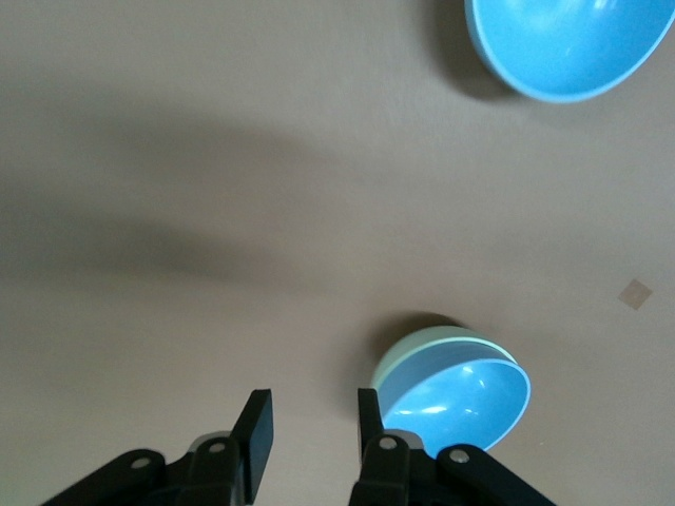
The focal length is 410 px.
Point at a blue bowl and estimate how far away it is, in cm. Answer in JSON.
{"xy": [459, 393], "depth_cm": 36.4}
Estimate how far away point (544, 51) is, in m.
0.280
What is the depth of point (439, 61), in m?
0.295
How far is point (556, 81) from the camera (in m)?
0.271
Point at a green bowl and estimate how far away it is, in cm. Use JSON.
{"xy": [417, 346], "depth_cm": 31.8}
